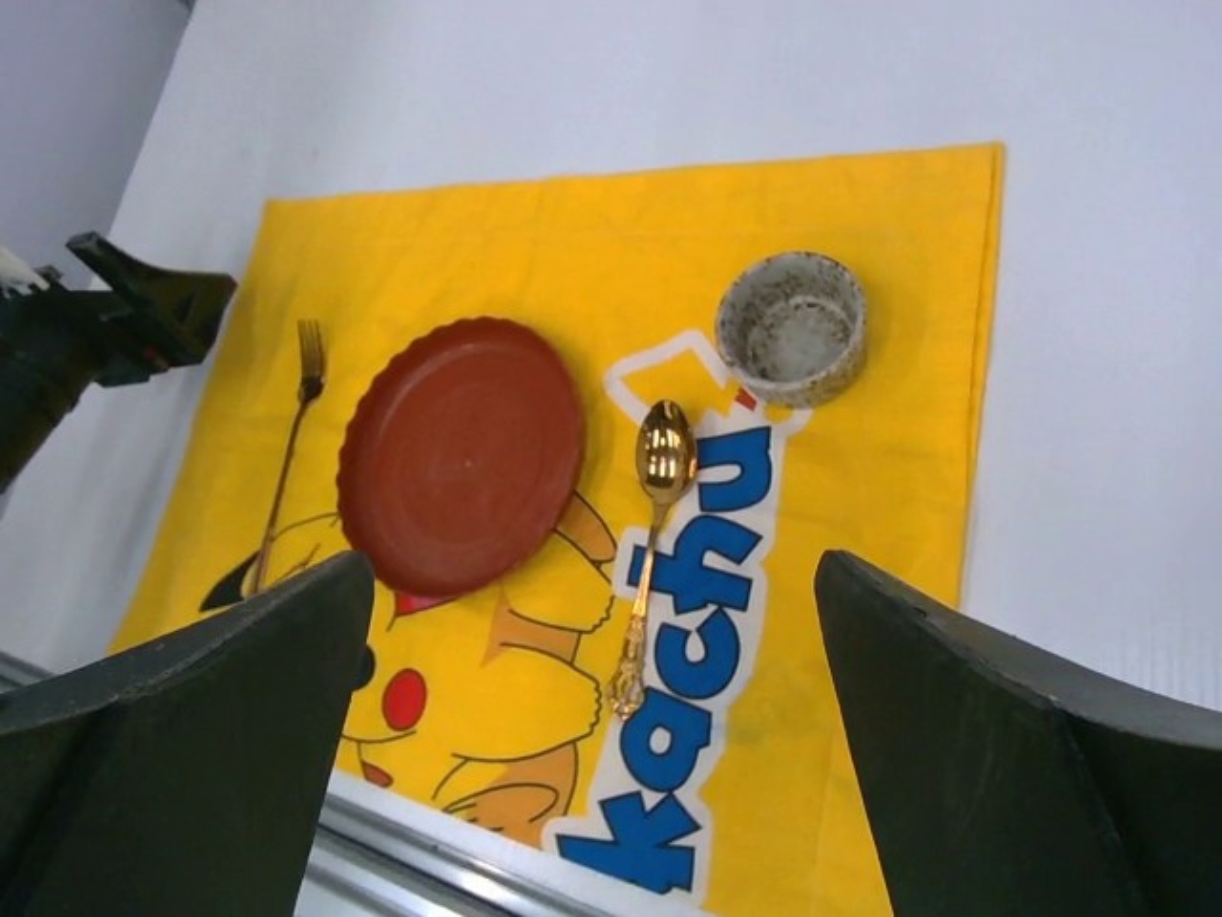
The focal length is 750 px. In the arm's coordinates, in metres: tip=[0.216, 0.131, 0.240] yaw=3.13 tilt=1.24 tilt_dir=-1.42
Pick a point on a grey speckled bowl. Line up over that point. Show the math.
Grey speckled bowl: at (791, 316)
Spot straight below the gripper: (800, 657)
Error right in the picture ≈ 0.010 m
Error up in the picture ≈ 0.173 m
Picture right, in the arm's axes = (cos(yaw), sin(yaw)) = (cos(3.13), sin(3.13)) = (-1.000, 0.012)
Picture up, in the arm's axes = (-sin(yaw), cos(yaw)) = (-0.012, -1.000)
Move = error right × picture right + error up × picture up = 0.010 × (-1.000, 0.012) + 0.173 × (-0.012, -1.000) = (-0.012, -0.173) m
Goal = tip + move = (0.216, 0.131) + (-0.012, -0.173) = (0.204, -0.042) m
Length of the move = √((-0.012)² + (-0.173)²) = 0.173 m
Lined up to begin with (within 0.02 m)? 0.173 ≥ 0.02, so no
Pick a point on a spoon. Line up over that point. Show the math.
Spoon: at (663, 440)
Spot straight below the gripper: (800, 657)
Error right in the picture ≈ -0.057 m
Error up in the picture ≈ 0.108 m
Picture right, in the arm's axes = (cos(yaw), sin(yaw)) = (cos(3.13), sin(3.13)) = (-1.000, 0.012)
Picture up, in the arm's axes = (-sin(yaw), cos(yaw)) = (-0.012, -1.000)
Move = error right × picture right + error up × picture up = -0.057 × (-1.000, 0.012) + 0.108 × (-0.012, -1.000) = (0.056, -0.109) m
Goal = tip + move = (0.216, 0.131) + (0.056, -0.109) = (0.272, 0.022) m
Length of the move = √(0.056² + (-0.109)²) = 0.123 m
Lined up to begin with (within 0.02 m)? 0.123 ≥ 0.02, so no
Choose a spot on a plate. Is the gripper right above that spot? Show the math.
Plate: at (464, 440)
Spot straight below the gripper: (800, 657)
Error right in the picture ≈ -0.194 m
Error up in the picture ≈ 0.136 m
Picture right, in the arm's axes = (cos(yaw), sin(yaw)) = (cos(3.13), sin(3.13)) = (-1.000, 0.012)
Picture up, in the arm's axes = (-sin(yaw), cos(yaw)) = (-0.012, -1.000)
Move = error right × picture right + error up × picture up = -0.194 × (-1.000, 0.012) + 0.136 × (-0.012, -1.000) = (0.192, -0.138) m
Goal = tip + move = (0.216, 0.131) + (0.192, -0.138) = (0.408, -0.007) m
Length of the move = √(0.192² + (-0.138)²) = 0.236 m
Lined up (within 0.02 m)? 0.236 ≥ 0.02, so no
